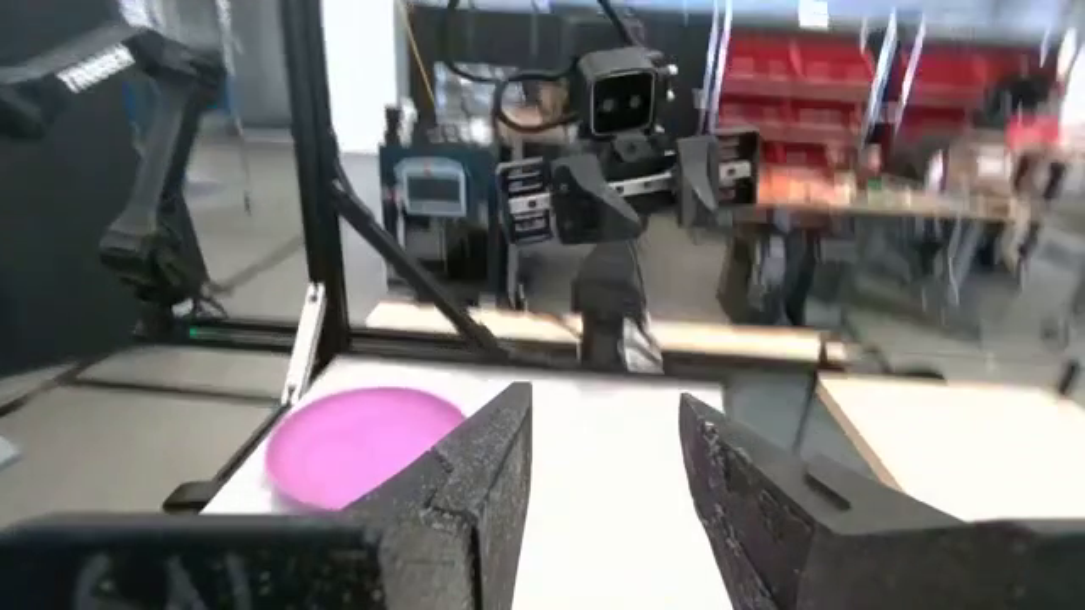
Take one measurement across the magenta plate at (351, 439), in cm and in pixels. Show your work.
Real size ~ 17.8 cm
Edge pixels: (277, 486), (426, 393)
Apparent size = sqrt((426 - 277)**2 + (486 - 393)**2) = 176 px
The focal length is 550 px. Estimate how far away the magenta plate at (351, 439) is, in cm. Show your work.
Distance from the camera = focal length * real size / apparent size = 550 * 17.8 / 176 = 55.6 cm
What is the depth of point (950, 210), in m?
2.72
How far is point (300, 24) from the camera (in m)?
0.58
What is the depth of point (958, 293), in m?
3.23
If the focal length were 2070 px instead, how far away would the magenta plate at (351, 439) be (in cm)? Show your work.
Distance from the camera = focal length * real size / apparent size = 2070 * 17.8 / 176 = 209.4 cm
